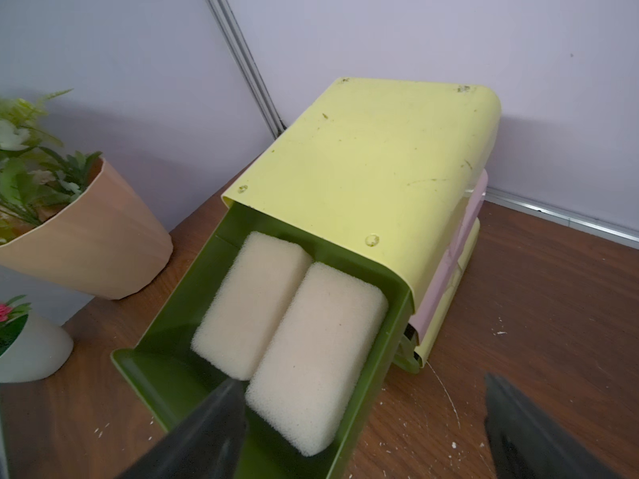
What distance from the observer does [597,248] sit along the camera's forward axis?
1.106 ft

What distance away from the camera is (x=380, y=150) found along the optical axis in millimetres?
240

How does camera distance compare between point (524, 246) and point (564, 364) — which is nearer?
point (564, 364)

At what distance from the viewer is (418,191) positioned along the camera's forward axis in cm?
20.1

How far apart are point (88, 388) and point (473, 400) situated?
0.57 m

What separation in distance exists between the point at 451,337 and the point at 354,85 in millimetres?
320

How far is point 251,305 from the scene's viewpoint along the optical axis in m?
0.25

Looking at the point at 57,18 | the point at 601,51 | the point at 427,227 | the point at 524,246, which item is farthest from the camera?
the point at 57,18

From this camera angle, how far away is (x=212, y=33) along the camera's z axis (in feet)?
2.04

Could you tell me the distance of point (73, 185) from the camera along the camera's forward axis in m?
0.50

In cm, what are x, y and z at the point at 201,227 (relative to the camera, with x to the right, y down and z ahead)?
(-26.8, -2.6, 66.5)

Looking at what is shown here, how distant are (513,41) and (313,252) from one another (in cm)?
31.1

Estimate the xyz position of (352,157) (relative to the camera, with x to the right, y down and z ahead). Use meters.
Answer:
(0.032, -0.072, 0.248)

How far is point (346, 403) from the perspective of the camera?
19.1cm

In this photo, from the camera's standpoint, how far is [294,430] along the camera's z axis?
0.629 ft

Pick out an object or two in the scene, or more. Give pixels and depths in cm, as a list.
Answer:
- pale yellow-green cabinet (374, 165): 23.3 cm
- drawer (192, 289): 26.9 cm

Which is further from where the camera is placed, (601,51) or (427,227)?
(601,51)

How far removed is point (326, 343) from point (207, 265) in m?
0.14
